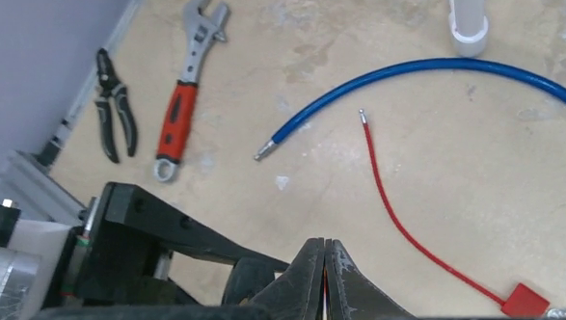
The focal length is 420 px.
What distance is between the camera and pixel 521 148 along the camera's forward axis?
39.4cm

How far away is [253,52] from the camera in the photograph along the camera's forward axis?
54.5 cm

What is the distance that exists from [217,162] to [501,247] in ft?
1.123

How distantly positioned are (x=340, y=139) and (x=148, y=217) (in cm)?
28.2

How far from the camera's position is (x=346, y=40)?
1.621 feet

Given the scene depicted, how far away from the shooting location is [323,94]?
494mm

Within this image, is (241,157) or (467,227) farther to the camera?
(241,157)

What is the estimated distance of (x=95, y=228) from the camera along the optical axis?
222 mm

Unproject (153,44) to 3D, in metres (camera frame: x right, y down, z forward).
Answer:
(-0.179, -0.161, 0.616)

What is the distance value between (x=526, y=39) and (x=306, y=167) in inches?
10.70

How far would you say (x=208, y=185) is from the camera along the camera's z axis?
53.8 centimetres

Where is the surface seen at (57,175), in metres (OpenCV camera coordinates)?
(-0.329, 0.024, 0.651)

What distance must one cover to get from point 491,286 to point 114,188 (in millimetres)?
347

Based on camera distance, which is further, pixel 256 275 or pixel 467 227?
pixel 467 227

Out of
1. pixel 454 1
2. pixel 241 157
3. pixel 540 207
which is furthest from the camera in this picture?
pixel 241 157

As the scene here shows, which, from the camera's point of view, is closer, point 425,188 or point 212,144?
point 425,188

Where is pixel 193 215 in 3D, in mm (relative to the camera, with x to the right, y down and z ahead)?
(-111, 70, 540)

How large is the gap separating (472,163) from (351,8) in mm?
232

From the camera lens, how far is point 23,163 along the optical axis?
677 mm

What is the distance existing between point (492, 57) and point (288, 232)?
0.960ft

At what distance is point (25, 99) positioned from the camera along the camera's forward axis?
0.654 meters

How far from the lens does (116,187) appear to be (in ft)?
0.754

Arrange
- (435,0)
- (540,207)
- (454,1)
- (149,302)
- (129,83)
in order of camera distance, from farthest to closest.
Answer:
(129,83), (435,0), (540,207), (454,1), (149,302)
